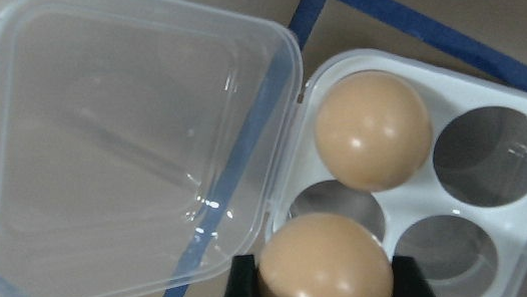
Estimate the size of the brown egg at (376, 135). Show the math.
Physical size ≈ 4.2 cm
Edges: (330, 89), (413, 172)
Apparent size = √((413 − 330)² + (172 − 89)²) = 117 px
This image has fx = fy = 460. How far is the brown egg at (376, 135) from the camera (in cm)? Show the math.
Distance = focal length × physical size ÷ apparent size = 460 × 4.2 ÷ 117 = 16.5 cm
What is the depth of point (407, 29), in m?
0.199
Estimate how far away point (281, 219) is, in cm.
19.3
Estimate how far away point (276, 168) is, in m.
0.196
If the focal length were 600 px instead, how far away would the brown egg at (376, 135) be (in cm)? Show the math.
Distance = focal length × physical size ÷ apparent size = 600 × 4.2 ÷ 117 = 21.5 cm
